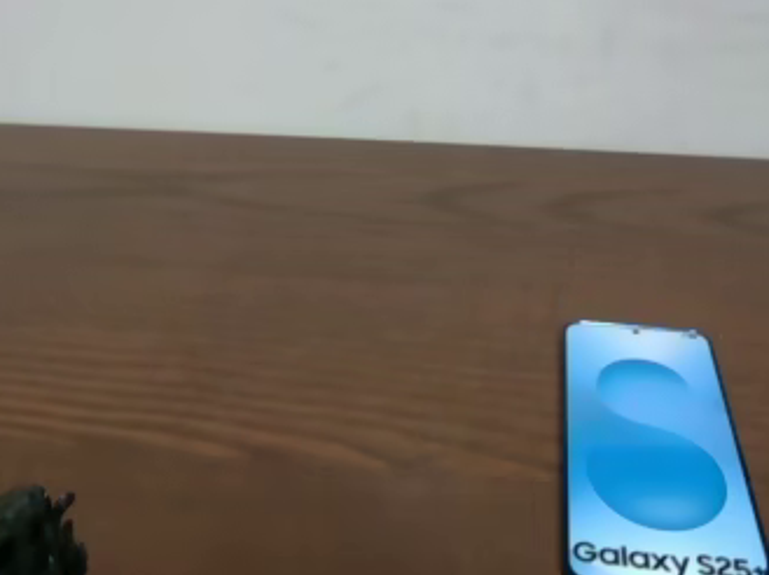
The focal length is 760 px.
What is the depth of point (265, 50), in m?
0.591
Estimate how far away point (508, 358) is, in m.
0.382
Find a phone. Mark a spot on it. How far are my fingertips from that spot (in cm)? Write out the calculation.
Where the fingertips would meet: at (411, 531), depth: about 9.5 cm
Phone: at (664, 543), depth: about 27.9 cm
Forward = object depth - fingertip depth = 27.9 - 9.5 = 18.4 cm
Right of the fingertips: about 9.1 cm
Down from the fingertips: about 7.0 cm
Total distance = sqrt(forward^2 + right^2 + down^2) = sqrt(18.4^2 + 9.1^2 + 7.0^2) = 21.7 cm
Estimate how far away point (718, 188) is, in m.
0.555
